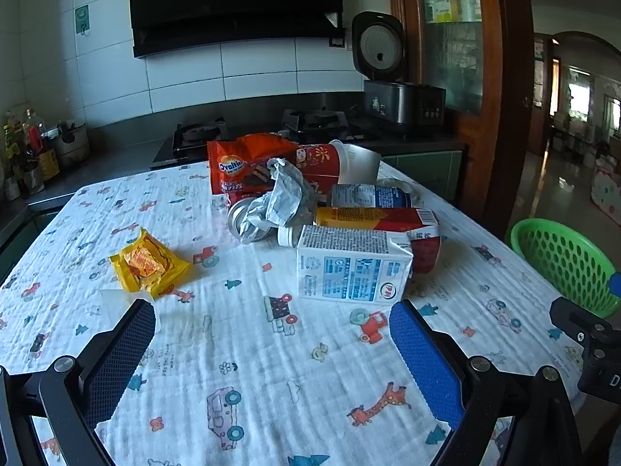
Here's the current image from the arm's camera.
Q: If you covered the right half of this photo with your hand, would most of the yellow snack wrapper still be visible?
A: yes
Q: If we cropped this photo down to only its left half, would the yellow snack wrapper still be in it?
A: yes
